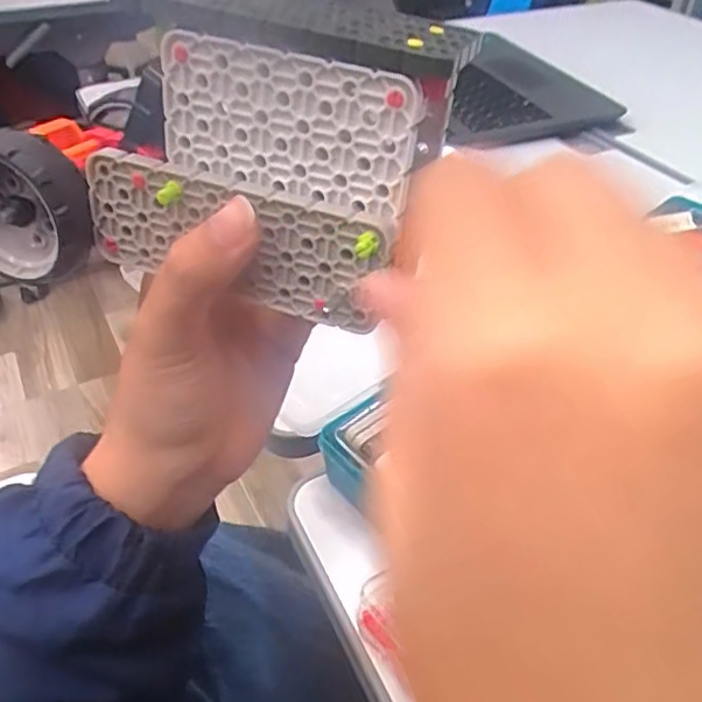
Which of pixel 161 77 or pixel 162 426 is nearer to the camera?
pixel 161 77

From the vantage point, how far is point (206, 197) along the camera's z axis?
20.0cm

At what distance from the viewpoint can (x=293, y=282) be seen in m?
0.206

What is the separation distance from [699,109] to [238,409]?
4.403ft

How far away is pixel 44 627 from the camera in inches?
9.58

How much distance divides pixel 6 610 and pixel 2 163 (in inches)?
6.23

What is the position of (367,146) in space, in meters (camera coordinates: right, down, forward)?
(0.005, -0.055, 0.181)

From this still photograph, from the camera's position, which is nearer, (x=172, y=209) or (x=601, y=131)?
(x=172, y=209)

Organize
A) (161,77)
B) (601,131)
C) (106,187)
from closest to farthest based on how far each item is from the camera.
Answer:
(161,77) → (106,187) → (601,131)

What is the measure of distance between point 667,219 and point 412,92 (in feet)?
1.291

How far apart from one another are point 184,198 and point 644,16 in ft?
4.143

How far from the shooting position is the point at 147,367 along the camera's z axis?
221 millimetres

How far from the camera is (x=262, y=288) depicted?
0.210m

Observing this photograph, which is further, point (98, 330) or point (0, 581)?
point (98, 330)

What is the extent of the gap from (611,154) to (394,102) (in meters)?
0.636

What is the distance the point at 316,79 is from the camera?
0.175 m

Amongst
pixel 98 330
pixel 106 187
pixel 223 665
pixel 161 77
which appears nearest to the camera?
pixel 161 77

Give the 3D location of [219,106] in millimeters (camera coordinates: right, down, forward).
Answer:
(-37, -70, 191)

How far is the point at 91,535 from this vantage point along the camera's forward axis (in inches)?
9.61

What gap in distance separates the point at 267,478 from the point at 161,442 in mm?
916

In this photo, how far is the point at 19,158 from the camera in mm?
200

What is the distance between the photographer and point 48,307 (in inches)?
57.90

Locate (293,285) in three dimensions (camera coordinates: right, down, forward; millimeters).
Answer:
(-18, -20, 206)
